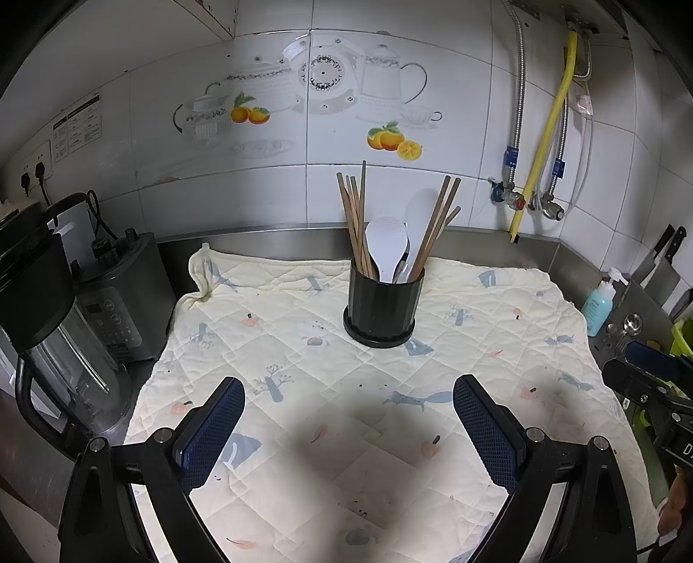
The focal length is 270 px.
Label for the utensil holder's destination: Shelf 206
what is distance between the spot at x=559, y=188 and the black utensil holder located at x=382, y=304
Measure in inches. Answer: 22.1 inches.
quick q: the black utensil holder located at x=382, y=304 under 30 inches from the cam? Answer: Yep.
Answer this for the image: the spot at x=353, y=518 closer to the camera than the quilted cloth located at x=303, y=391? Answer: Yep.
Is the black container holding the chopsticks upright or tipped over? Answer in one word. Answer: Upright
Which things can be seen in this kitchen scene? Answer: There is a patterned quilted cloth, a black holder with chopsticks and a white paddle, a blender jug and base, a pump bottle, knives, a yellow hose and black gripper fingers.
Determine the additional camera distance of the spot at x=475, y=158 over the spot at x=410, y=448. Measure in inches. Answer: 7.5 inches.
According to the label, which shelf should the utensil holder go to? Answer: Shelf 206
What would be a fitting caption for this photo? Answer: Robot grippers reach over a quilted cloth on a kitchen counter with a utensil holder at the back.
